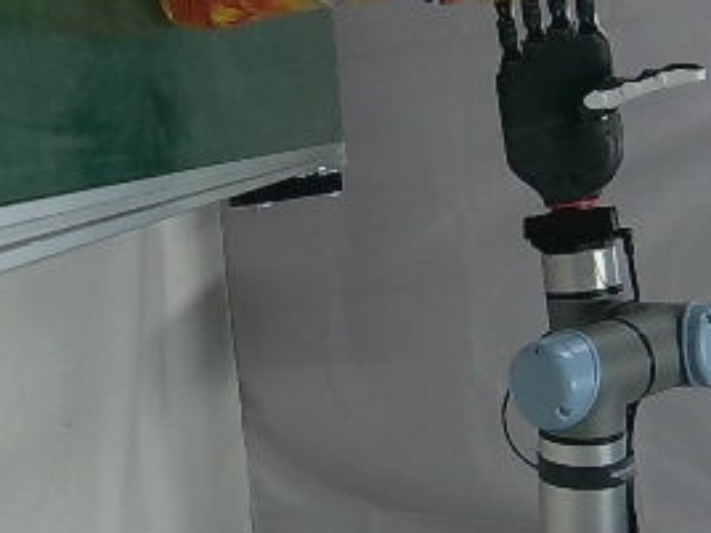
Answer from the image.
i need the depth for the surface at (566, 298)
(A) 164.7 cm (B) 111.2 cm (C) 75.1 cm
B
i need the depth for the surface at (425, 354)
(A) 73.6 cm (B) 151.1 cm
B
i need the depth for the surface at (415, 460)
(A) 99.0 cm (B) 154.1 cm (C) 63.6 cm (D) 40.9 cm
B
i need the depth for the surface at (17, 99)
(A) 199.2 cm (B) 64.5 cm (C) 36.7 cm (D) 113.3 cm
C
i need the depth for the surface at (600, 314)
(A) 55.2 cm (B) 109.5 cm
B
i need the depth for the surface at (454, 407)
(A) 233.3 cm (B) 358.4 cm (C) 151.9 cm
C
